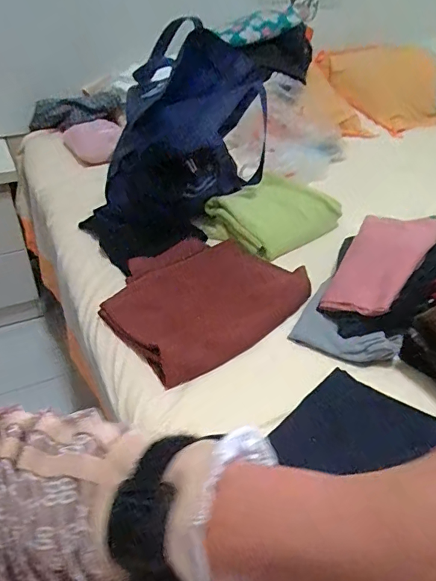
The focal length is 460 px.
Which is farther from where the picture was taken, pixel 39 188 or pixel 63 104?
pixel 63 104

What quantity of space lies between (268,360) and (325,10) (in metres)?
1.41

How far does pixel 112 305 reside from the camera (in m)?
0.73

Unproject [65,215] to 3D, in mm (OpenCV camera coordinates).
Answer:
(-305, -151, 919)

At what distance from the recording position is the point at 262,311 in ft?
2.40

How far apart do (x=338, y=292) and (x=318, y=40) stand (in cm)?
126.8

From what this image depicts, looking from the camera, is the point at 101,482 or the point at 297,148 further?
the point at 297,148

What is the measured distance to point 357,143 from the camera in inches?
49.07

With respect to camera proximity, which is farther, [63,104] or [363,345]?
[63,104]

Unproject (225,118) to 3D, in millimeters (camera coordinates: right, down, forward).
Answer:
(13, -299, 796)

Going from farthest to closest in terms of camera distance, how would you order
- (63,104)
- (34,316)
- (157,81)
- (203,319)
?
(34,316), (63,104), (157,81), (203,319)

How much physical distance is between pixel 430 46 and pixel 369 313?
1488 millimetres

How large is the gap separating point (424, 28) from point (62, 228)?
1645mm

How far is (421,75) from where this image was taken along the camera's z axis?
1.58 meters

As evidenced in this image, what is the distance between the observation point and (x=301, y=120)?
123.2 cm

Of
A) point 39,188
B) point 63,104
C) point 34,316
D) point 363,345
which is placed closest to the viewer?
point 363,345

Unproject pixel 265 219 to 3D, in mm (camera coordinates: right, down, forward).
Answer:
(92, -135, 879)

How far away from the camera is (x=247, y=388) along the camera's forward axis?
0.66 m

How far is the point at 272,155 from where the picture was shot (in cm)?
101.9

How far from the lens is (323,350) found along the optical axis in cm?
66.1

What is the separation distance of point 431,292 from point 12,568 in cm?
57.5

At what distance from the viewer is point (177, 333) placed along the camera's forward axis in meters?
0.68

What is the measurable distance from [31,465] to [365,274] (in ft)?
1.84
